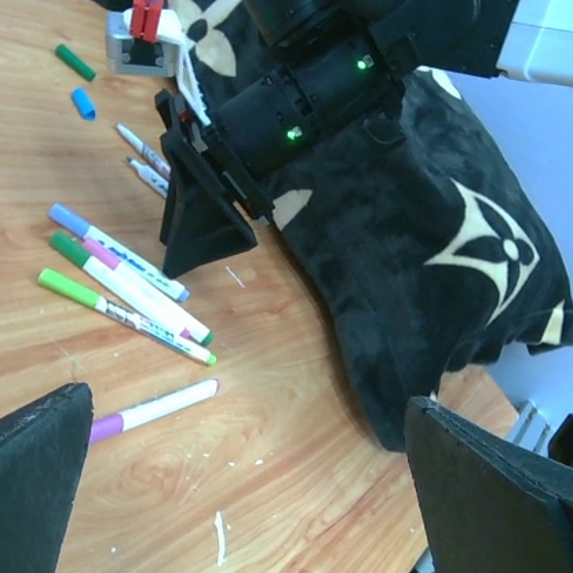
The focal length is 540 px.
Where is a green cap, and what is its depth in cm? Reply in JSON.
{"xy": [51, 278], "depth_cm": 36.2}
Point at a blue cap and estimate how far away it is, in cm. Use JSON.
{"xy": [81, 99], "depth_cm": 50.2}
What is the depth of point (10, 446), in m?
0.100
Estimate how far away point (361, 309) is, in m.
0.511
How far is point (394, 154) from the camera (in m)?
0.503
